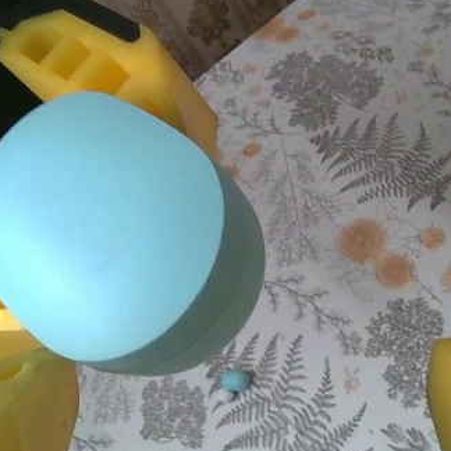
Query: Pushed sideways the short way to the frame's border, which border does the case seen at [103, 230] hit, left or right?
Result: left
Query: Would turning the camera left reduce the error in centring the case seen at [103, 230]?
Result: yes
